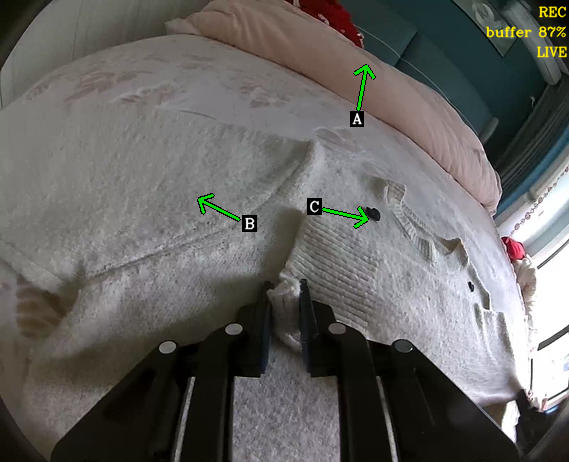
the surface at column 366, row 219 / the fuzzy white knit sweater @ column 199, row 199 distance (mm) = 136
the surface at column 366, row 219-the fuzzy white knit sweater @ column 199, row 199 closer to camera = fuzzy white knit sweater @ column 199, row 199
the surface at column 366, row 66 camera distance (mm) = 488
